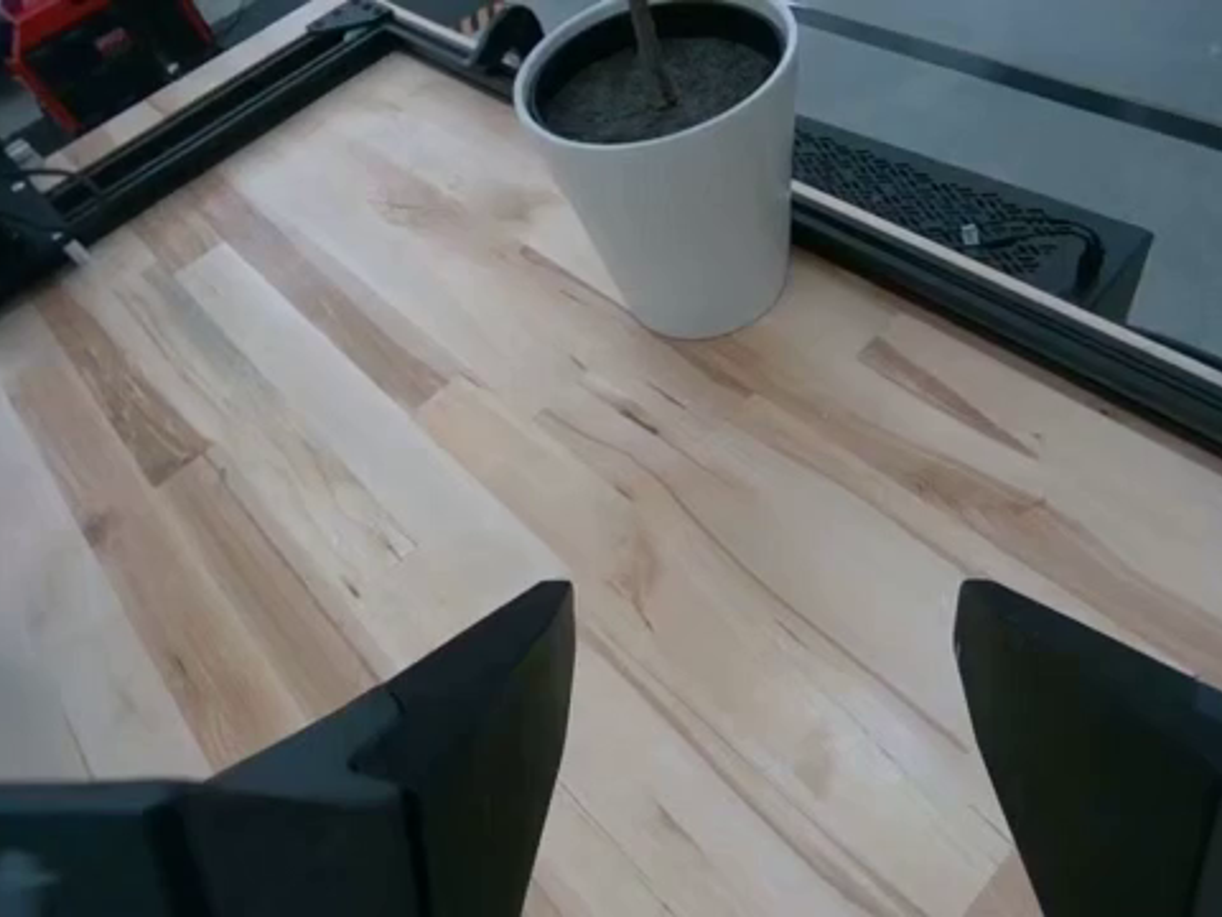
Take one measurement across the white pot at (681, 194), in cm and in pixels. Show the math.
Actual span: about 11.4 cm
Edge pixels: (551, 169), (790, 169)
Apparent span = 790 - 551 = 239 px
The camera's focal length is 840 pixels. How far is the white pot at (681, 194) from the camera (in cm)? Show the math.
Depth = focal length * actual span / apparent span = 840 * 11.4 / 239 = 40.1 cm
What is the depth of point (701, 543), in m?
0.391
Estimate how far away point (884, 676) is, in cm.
33.9
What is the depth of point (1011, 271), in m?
0.801
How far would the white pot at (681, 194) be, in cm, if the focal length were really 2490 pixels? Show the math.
Depth = focal length * actual span / apparent span = 2490 * 11.4 / 239 = 118.8 cm
